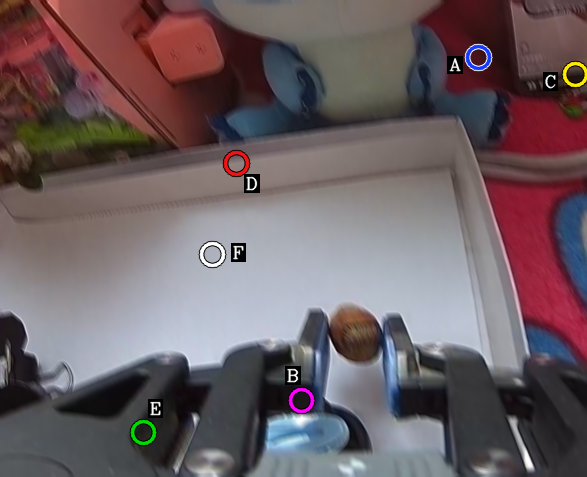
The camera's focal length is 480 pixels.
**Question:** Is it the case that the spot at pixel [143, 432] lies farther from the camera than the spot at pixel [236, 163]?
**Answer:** No.

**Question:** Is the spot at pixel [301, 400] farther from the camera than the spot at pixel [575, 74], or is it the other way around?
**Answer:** The spot at pixel [575, 74].

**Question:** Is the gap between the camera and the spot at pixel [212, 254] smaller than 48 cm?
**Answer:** Yes.

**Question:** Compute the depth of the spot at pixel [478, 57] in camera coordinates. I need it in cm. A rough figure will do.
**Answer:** About 28 cm.

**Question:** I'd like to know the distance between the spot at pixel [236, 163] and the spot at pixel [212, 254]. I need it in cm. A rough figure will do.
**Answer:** About 5 cm.

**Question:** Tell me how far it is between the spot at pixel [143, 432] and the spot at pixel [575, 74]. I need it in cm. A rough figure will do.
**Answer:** About 31 cm.

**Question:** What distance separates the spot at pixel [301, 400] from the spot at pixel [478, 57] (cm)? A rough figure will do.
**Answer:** About 26 cm.

